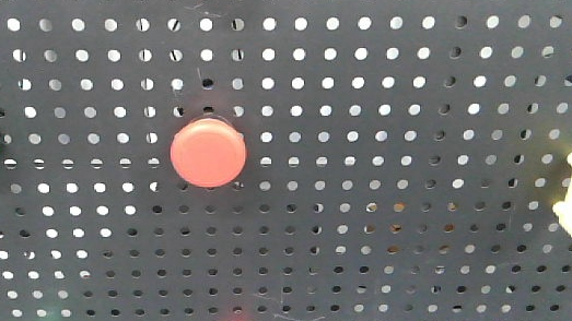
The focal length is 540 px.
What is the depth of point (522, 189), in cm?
31.5
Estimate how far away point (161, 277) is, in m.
0.339
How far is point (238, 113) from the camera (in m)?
0.289
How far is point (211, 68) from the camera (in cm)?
27.8
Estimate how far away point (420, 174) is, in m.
0.309
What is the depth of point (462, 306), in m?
0.352
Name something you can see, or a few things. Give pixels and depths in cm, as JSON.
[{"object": "black perforated pegboard panel", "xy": [399, 68], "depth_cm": 28.0}]
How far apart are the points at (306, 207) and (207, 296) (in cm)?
9.0
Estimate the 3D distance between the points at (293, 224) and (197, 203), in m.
0.059
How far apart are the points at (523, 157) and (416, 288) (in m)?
0.106
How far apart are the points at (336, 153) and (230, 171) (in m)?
0.063
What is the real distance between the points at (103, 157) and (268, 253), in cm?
11.6
